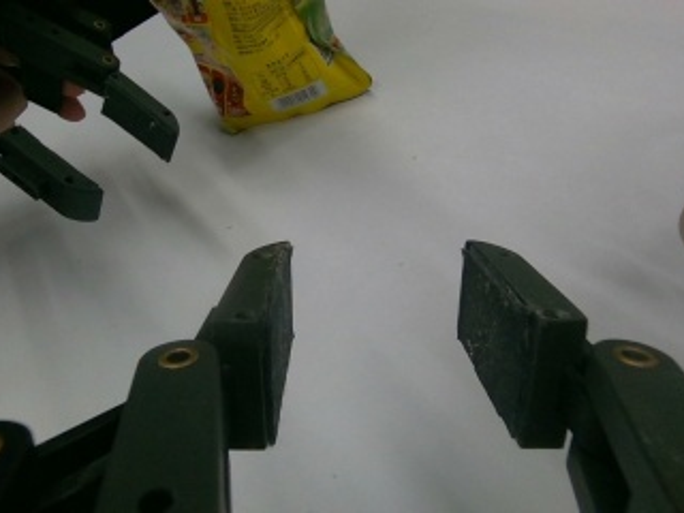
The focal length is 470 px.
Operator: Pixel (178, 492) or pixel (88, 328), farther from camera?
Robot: pixel (88, 328)
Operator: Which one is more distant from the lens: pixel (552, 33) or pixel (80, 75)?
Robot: pixel (552, 33)
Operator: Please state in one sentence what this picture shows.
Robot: The picture shows the open dark jaws of a gripper above a white surface, with a second gripper and a yellow printed package near the top left.
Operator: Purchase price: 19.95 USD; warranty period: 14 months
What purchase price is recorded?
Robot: 19.95 USD.
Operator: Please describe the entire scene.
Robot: Two dark gripper jaws with brass-coloured fittings extend into the foreground over a plain white surface. A yellow package with printed text and a barcode rests near the top of the view. At the upper left, another dark gripper is visible, with part of a hand beside it.
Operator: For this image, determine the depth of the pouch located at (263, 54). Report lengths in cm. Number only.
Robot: 24.4
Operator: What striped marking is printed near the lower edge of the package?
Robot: A barcode.
